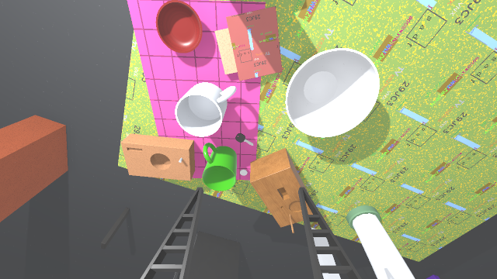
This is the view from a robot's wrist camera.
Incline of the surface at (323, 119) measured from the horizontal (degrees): 51
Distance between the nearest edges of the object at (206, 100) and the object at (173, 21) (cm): 6.1
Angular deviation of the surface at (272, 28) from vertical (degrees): 81
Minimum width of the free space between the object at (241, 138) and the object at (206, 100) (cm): 5.7
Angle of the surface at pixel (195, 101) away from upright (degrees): 90
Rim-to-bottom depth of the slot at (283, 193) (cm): 1.3
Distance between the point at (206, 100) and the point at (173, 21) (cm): 15.1
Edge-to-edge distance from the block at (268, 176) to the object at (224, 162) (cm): 3.2
